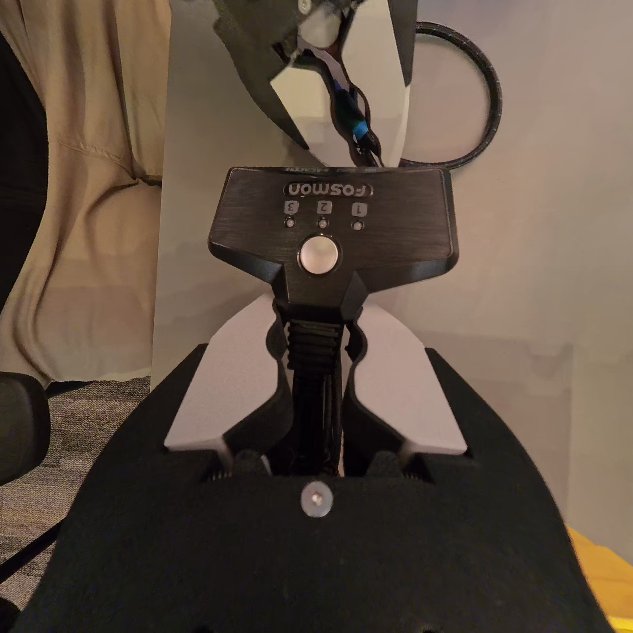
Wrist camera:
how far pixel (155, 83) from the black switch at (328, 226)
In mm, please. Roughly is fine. 316mm
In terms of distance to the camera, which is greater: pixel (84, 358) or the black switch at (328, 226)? Pixel (84, 358) is farther.
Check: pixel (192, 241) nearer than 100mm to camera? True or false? False
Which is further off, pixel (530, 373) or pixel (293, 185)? I'd go with pixel (530, 373).
